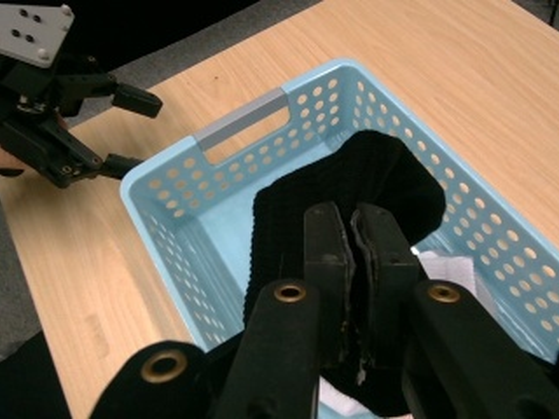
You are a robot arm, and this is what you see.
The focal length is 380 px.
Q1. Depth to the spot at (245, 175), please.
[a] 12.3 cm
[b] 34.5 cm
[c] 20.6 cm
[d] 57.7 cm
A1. b

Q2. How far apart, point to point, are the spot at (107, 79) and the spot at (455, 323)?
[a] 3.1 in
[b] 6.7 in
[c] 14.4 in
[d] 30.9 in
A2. c

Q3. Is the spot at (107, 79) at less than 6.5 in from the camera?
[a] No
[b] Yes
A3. a

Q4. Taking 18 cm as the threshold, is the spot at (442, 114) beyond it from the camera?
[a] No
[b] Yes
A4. b

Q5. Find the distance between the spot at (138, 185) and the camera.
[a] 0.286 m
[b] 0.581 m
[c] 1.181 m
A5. a

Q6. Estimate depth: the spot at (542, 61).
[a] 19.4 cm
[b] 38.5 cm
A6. b

